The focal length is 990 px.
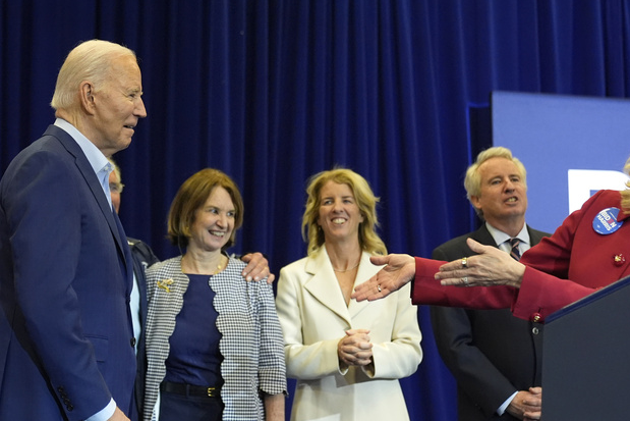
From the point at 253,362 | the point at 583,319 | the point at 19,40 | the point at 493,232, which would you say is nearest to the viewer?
the point at 583,319

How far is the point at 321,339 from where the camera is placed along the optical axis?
3.39 meters

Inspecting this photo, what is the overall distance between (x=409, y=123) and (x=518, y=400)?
2608 mm

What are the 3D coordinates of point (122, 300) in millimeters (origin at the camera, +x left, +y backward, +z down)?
(423, -2161, 197)

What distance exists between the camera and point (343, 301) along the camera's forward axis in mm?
3411

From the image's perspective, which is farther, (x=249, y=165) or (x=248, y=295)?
(x=249, y=165)

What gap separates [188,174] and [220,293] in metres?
2.18

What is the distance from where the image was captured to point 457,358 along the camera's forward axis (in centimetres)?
335

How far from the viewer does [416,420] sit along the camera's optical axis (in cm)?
544

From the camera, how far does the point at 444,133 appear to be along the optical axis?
19.1ft

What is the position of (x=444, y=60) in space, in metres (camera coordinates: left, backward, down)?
(-0.76, -5.86, -0.88)

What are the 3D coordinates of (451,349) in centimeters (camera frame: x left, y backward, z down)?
(-46, -340, 47)

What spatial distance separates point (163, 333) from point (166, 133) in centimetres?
246

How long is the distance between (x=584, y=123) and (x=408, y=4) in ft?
4.04

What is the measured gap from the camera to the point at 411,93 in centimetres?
562

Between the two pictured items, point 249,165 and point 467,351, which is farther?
point 249,165

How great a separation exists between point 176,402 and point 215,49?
259cm

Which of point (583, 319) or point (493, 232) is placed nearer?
point (583, 319)

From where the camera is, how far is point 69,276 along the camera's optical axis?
6.50 ft

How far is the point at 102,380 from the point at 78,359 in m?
0.07

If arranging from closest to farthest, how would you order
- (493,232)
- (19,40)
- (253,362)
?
(253,362) → (493,232) → (19,40)

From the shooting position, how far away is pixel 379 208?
5.57 meters

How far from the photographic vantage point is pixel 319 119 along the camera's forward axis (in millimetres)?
5391
